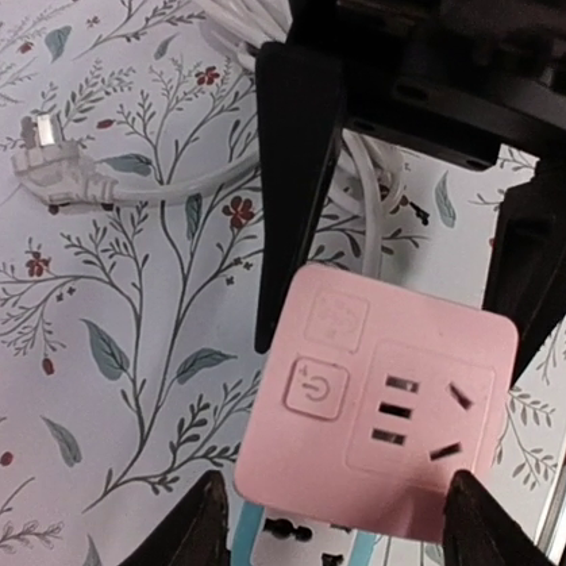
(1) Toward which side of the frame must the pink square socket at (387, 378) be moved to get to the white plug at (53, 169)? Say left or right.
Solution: left
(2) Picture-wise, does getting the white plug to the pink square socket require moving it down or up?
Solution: down
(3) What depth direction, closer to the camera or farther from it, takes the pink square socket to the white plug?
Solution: farther
